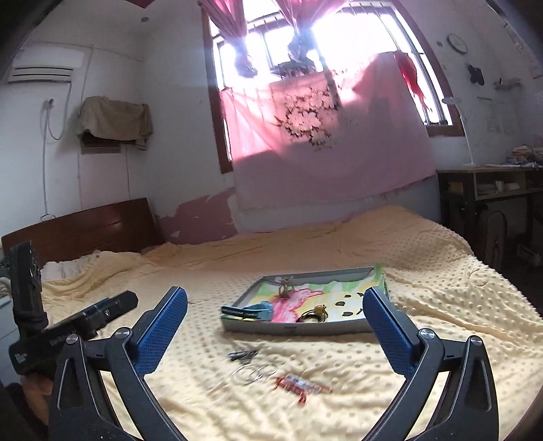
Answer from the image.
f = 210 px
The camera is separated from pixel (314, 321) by 15.6 inches.
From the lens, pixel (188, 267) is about 43.8 inches away.
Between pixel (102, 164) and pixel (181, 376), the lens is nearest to pixel (181, 376).
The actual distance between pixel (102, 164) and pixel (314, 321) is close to 76.5 inches.
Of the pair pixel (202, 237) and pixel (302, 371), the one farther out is pixel (202, 237).
